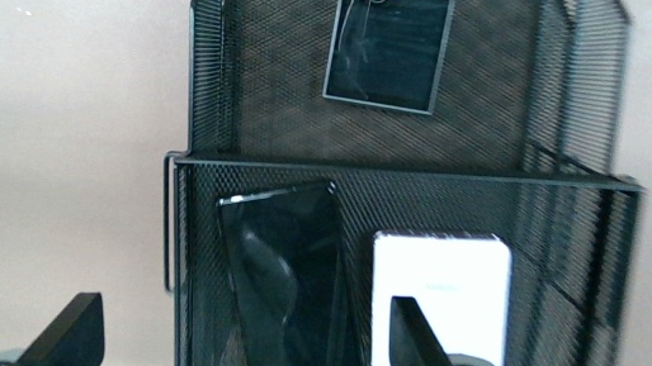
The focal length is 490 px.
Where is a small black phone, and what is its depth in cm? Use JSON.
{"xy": [388, 46], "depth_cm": 32.0}
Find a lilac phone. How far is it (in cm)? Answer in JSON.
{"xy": [442, 299], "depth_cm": 27.8}
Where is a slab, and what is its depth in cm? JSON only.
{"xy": [287, 310], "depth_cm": 29.2}
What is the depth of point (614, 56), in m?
0.275
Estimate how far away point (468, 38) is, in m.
0.390
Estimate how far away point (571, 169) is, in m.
0.320
